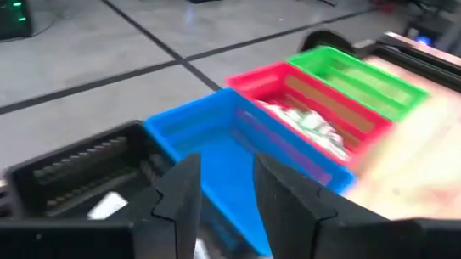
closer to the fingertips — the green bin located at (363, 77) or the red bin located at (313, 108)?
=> The red bin
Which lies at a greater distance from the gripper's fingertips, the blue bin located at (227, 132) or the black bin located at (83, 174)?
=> The blue bin
